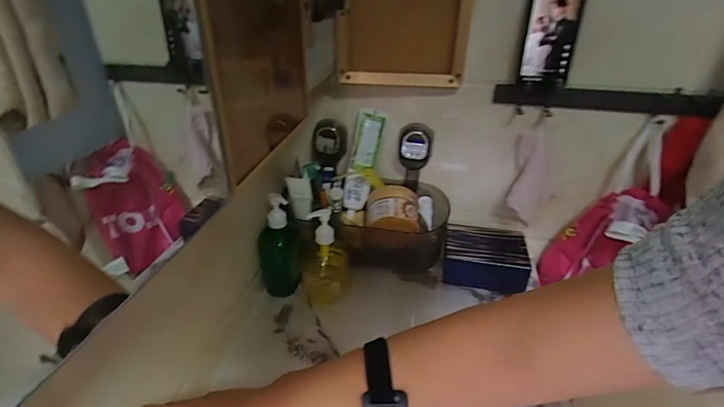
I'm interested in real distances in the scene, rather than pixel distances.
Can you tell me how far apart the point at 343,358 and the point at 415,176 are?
0.52 metres

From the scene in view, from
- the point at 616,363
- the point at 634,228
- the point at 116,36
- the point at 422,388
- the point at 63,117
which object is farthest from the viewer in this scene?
the point at 63,117

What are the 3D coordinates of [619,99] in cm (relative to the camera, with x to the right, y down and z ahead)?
(43.4, -17.6, 67.2)

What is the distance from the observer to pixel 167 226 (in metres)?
0.95

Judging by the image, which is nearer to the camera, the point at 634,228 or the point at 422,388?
the point at 422,388

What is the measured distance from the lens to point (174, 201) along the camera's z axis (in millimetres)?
932

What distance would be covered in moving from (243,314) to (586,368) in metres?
0.61

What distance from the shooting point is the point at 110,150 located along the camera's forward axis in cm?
89.0

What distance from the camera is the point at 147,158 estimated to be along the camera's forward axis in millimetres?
896

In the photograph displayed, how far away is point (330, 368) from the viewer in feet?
1.11

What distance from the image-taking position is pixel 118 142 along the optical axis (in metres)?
0.89

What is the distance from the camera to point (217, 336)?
737 millimetres

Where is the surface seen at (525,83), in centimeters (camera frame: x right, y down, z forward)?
(26.8, -19.6, 65.4)

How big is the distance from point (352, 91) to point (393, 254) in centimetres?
31.2

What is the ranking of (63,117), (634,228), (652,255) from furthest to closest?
(63,117) → (634,228) → (652,255)

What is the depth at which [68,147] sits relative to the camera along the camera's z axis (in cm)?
87.4

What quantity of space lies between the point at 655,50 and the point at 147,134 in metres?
0.97

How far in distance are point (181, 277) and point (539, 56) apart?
72.0 centimetres

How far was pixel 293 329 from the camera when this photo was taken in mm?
659

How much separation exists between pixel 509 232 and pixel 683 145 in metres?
0.32

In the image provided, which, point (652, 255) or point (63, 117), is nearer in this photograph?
point (652, 255)

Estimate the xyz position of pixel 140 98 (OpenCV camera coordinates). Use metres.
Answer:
(-0.473, -0.224, 0.852)

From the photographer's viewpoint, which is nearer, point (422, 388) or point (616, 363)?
point (616, 363)
